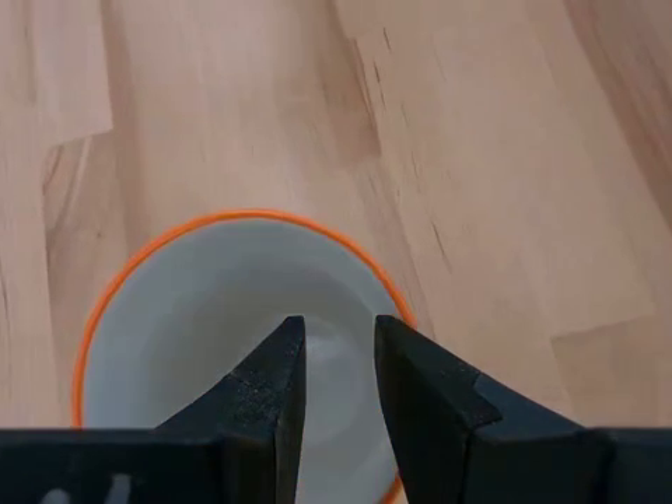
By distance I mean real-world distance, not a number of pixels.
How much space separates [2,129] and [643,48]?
0.353 m

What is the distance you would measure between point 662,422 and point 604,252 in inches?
2.86

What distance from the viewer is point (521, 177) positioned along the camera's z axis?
0.224 metres

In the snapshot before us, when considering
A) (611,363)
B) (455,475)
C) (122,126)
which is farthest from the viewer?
(122,126)

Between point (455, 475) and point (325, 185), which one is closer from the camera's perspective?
point (455, 475)

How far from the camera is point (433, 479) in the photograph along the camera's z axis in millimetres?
73

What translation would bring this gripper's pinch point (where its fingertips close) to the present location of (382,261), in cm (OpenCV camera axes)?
(2.0, -1.5, 10.8)

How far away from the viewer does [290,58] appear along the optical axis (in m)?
0.250

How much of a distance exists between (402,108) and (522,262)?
0.097 meters

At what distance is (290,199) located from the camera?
228mm

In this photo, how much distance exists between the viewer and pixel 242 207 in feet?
0.751

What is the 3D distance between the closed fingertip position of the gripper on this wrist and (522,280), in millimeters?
130

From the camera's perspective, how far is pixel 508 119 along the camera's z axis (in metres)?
0.232

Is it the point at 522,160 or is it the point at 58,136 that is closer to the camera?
the point at 522,160

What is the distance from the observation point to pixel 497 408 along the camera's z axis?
0.065 metres

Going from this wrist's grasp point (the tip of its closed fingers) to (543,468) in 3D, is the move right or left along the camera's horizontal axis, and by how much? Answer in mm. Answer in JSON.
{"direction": "right", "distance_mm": 18}

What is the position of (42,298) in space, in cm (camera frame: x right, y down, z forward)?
(-15.2, 2.4, 22.2)

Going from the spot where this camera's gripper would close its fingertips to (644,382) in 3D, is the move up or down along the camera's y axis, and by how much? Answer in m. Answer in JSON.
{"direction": "down", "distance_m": 0.035}

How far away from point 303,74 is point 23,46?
18.2 centimetres

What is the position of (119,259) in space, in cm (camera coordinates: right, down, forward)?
(-11.2, 0.4, 22.6)

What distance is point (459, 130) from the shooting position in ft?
0.761

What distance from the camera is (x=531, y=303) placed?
0.682ft

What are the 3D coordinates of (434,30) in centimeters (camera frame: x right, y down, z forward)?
(5.3, -12.0, 24.9)

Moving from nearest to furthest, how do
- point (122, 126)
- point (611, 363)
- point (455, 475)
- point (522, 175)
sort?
point (455, 475)
point (611, 363)
point (522, 175)
point (122, 126)

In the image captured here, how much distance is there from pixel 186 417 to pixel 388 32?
243 mm

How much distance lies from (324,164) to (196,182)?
0.068 metres

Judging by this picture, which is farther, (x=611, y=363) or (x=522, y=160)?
(x=522, y=160)
